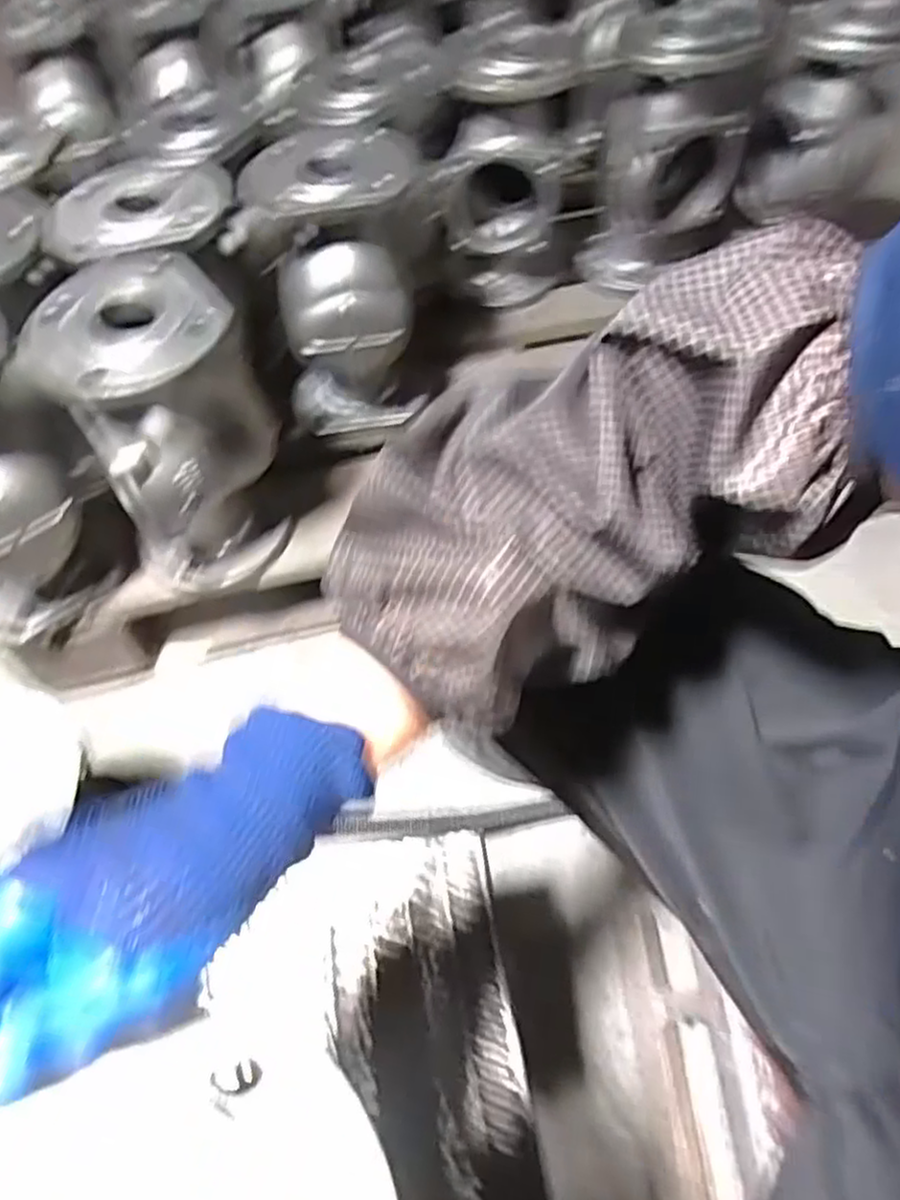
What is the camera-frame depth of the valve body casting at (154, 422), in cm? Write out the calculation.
Edges: (77, 271), (274, 559)
Actual span across the line of sight ≈ 32.9 cm
Span in the image = √((274 - 77)² + (559 - 271)²) = 349 px
Focal length ≈ 720 px
Depth = focal length × actual span / span in the image = 720 × 32.9 / 349 = 67.9 cm
